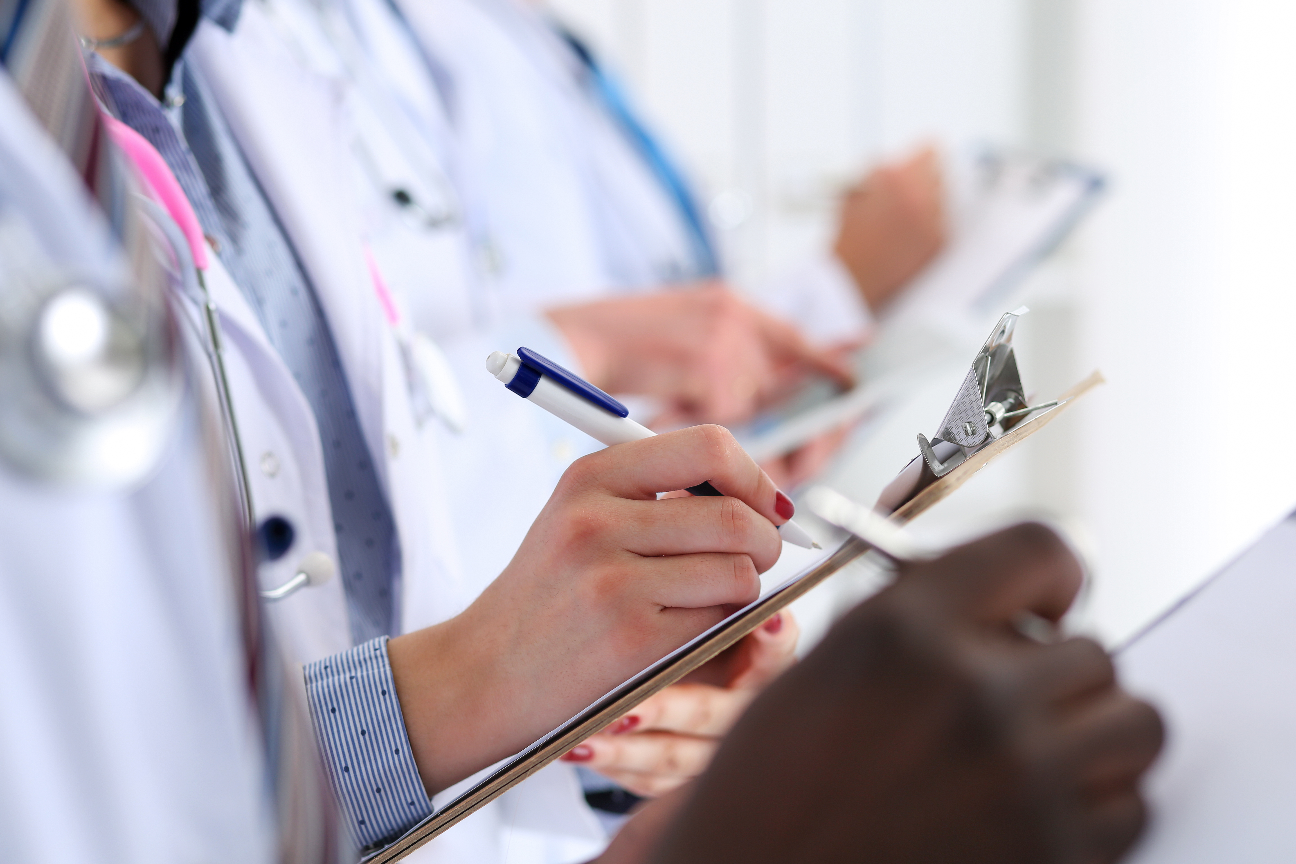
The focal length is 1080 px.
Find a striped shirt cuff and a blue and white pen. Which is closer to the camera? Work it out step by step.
Striped shirt cuff: pixel (366, 742), depth ≈ 42.2 cm
Blue and white pen: pixel (590, 411), depth ≈ 38.2 cm
Depths: 38.2 < 42.2
Closer: blue and white pen
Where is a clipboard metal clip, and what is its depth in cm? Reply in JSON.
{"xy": [971, 417], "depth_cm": 36.1}
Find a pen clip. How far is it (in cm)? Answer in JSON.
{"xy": [564, 380], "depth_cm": 37.5}
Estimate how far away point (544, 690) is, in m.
0.394
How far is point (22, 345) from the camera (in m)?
0.259
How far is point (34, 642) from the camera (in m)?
0.266
